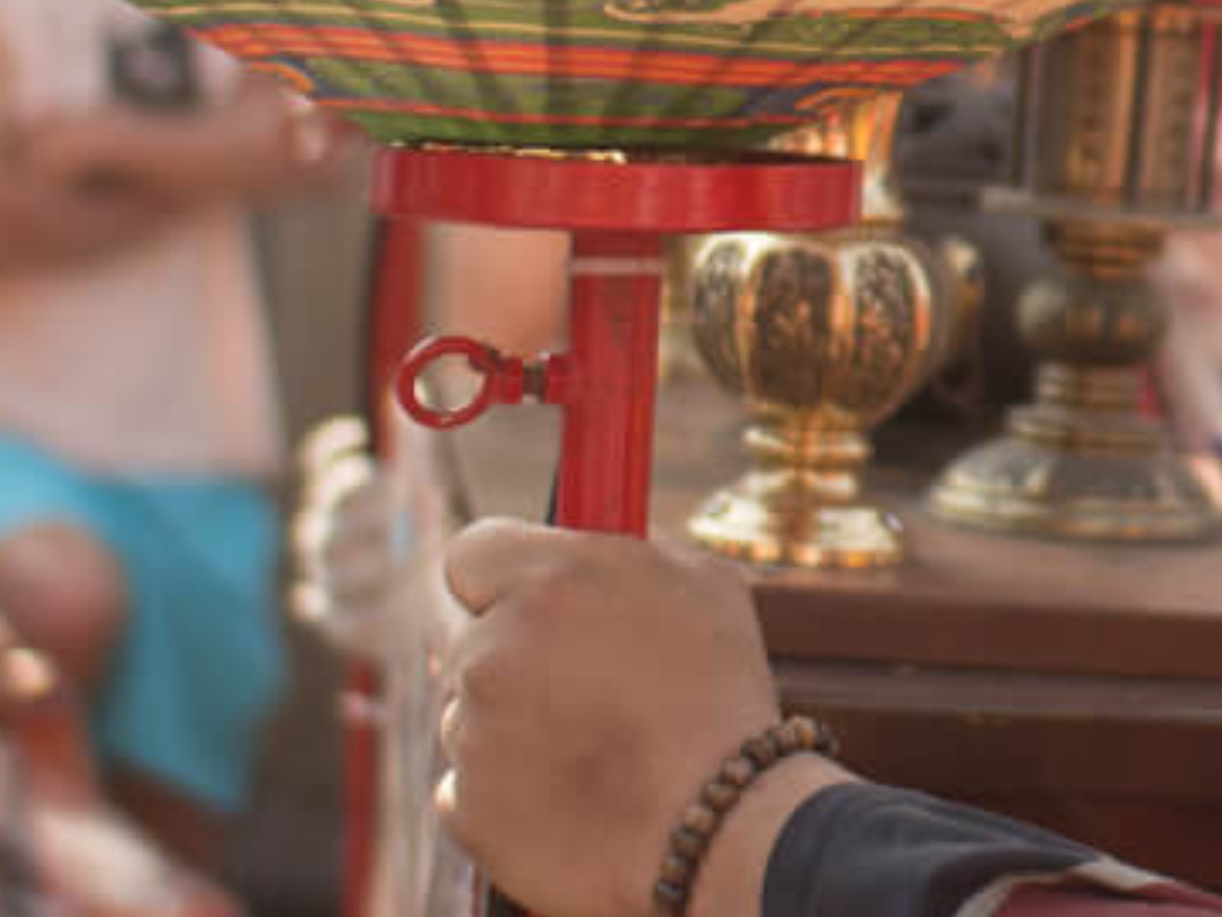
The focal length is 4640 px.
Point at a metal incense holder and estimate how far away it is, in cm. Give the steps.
Pixel: (1101, 276)
Opposite edges: (1067, 534), (1142, 5)
Apparent size = sqrt((1142 - 1067)**2 + (534 - 5)**2) = 534 px
True size ~ 16.5 cm
Depth = focal length * true size / apparent size = 4640 * 16.5 / 534 = 143.4 cm
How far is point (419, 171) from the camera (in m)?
1.193
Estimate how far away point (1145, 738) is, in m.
1.290
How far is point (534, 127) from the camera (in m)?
1.179
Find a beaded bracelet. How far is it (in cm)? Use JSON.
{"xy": [717, 813], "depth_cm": 116.4}
